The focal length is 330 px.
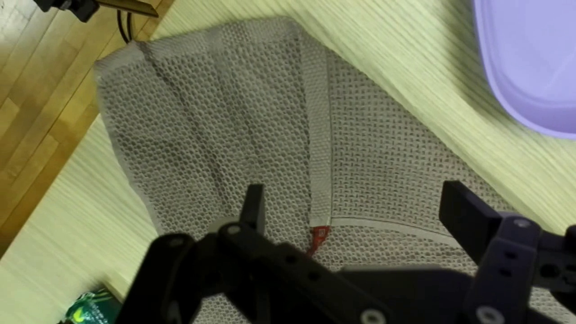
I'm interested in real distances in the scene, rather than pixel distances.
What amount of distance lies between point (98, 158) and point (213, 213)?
0.377 feet

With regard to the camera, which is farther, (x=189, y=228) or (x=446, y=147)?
(x=189, y=228)

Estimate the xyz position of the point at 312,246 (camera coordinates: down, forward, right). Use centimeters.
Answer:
(7.4, 27.5, 1.8)

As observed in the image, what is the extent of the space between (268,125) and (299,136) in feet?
0.09

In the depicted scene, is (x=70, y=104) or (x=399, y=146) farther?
(x=70, y=104)

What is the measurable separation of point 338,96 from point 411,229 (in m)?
0.12

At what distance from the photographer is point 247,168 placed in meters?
0.27

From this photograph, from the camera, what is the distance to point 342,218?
26.8 centimetres

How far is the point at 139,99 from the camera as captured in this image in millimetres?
268

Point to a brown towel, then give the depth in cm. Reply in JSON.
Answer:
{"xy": [252, 122], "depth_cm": 25.8}

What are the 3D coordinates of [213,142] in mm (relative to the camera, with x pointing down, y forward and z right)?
(-13, 269, -64)

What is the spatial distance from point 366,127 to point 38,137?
1349 millimetres

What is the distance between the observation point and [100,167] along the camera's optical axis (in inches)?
11.64

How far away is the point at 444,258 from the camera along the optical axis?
0.26m

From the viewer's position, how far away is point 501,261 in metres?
0.09

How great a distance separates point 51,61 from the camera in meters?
1.09

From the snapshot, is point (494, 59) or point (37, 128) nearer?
point (494, 59)

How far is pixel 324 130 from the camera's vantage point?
0.801 ft
